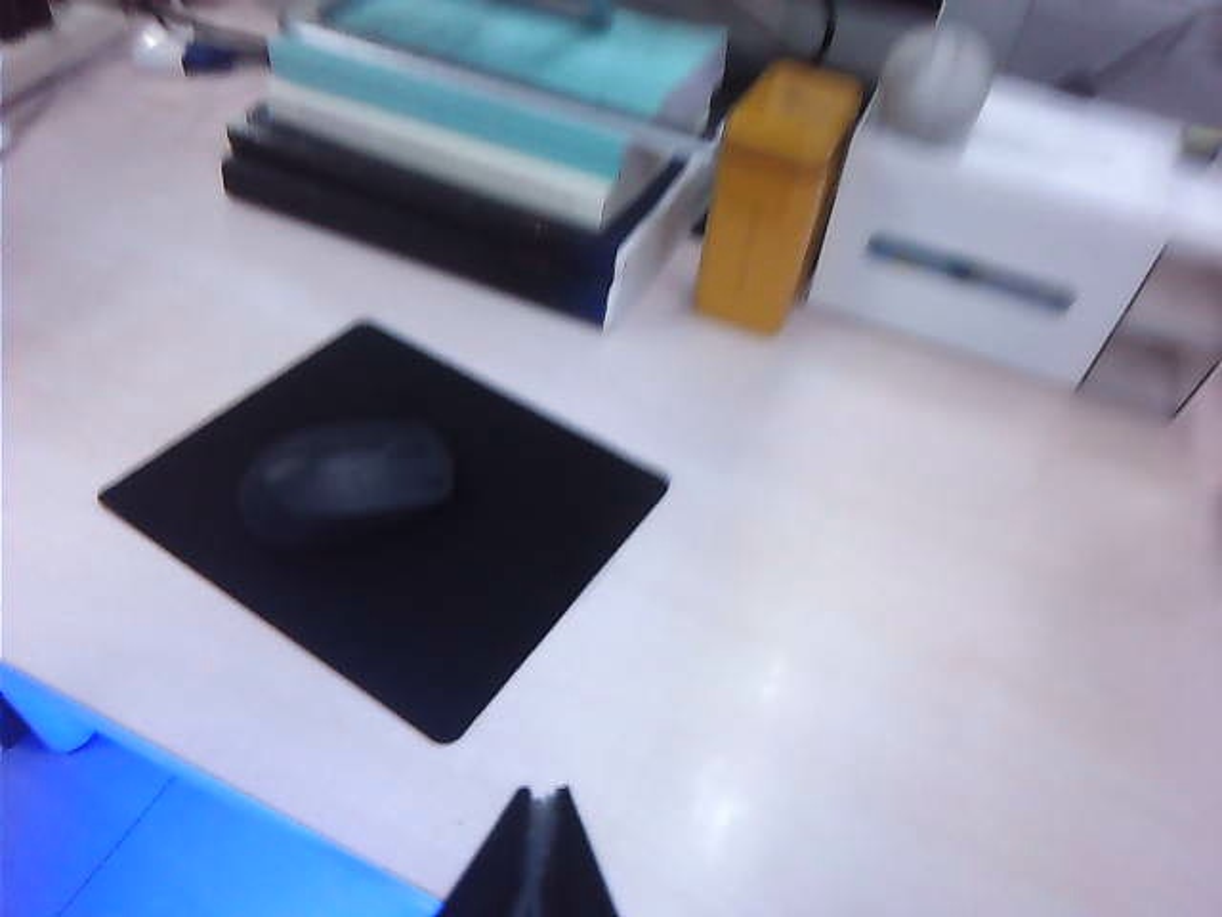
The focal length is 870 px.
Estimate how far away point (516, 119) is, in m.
0.523
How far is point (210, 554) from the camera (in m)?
0.401
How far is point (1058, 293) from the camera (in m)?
0.496
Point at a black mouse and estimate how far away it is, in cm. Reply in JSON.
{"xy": [337, 482], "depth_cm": 39.7}
